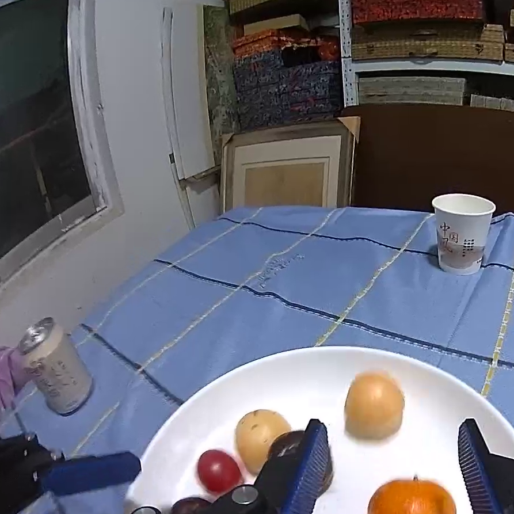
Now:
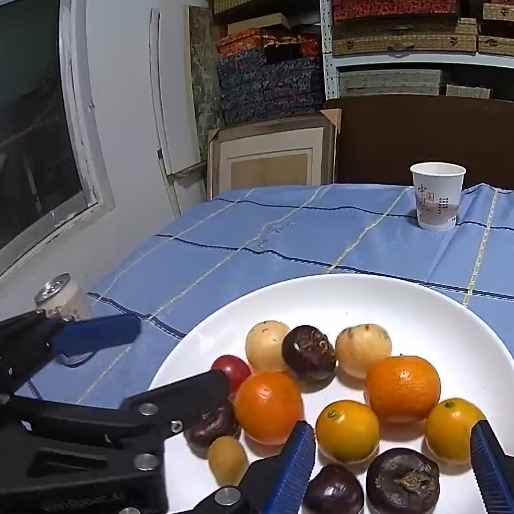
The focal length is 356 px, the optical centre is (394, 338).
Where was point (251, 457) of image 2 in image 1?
out of view
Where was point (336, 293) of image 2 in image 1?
[340, 371]
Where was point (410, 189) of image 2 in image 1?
[431, 219]
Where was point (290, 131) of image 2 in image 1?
[307, 138]
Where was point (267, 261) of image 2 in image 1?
[267, 306]
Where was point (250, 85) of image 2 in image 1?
[266, 88]
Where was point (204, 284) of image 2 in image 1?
[199, 331]
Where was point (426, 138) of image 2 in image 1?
[448, 153]
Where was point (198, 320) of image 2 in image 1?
[189, 380]
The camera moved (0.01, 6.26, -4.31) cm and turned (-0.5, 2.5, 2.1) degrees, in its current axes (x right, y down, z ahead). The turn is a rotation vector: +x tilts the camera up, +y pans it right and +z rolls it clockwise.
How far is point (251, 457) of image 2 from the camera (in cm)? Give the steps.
In image 1: out of view, so can't triangulate
Estimated depth ≈ 20.5 cm
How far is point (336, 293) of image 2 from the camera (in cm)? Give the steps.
In image 1: (340, 371)
Lens distortion: small
Corrected for the turn = (340, 371) rotated by (0.5, -2.5, -2.1) degrees = (325, 370)
Shift in y = 370 − 293 = 77 px
Pixels from centre = 370 − 338 = 32 px
Depth = (focal length × move down − pixels from centre × move ahead) ÷ shift = (356 × 6.26 − 32 × (-4.31)) ÷ 77 = (2228.56 − (-137.92)) ÷ 77 = 2366.48 ÷ 77 = 30.7 cm
